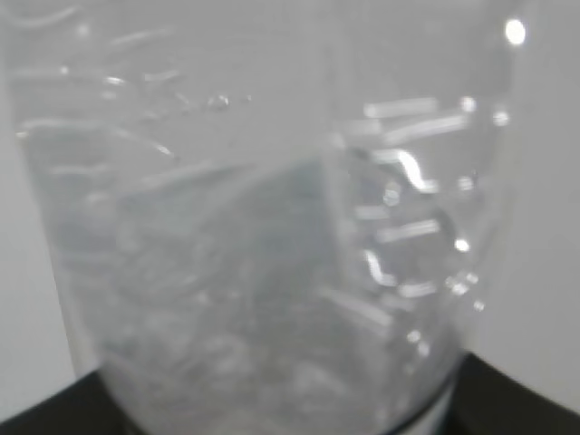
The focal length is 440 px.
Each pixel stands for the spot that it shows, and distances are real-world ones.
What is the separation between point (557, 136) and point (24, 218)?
1.452 feet

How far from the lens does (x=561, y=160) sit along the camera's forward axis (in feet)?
1.042

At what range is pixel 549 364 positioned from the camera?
11.89 inches

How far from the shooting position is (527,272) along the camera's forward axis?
0.317m

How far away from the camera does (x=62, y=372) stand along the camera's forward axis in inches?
16.39

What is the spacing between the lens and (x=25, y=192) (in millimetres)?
411

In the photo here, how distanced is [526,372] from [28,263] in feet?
1.337

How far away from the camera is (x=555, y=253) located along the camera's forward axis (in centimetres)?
31.1

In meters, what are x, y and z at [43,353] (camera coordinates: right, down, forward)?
(-0.215, 0.132, 0.389)

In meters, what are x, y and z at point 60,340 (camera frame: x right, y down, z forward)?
(-0.218, 0.131, 0.422)

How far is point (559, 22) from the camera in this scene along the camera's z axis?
0.340 m

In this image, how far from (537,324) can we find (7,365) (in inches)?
15.20

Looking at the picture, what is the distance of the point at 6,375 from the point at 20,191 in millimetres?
160

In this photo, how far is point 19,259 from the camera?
1.252 ft

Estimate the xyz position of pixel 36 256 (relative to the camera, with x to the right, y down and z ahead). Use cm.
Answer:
(-23.3, 5.0, 41.0)

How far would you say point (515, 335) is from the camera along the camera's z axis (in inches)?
12.31
